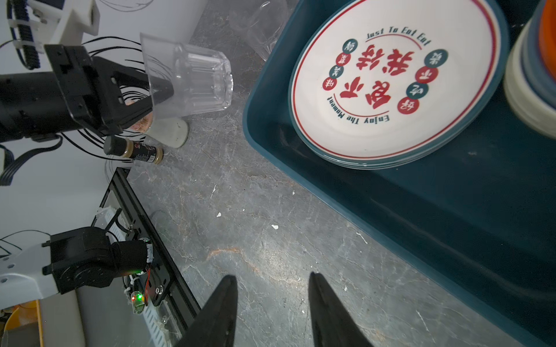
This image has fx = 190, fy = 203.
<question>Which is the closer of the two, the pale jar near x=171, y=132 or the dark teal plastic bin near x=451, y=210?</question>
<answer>the dark teal plastic bin</answer>
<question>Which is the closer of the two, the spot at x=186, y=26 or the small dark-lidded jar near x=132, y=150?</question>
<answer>the small dark-lidded jar near x=132, y=150</answer>
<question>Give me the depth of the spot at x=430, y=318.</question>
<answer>18.5cm</answer>
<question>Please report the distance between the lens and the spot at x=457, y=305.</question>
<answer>17.8cm</answer>
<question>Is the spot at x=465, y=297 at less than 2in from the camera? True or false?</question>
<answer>false</answer>
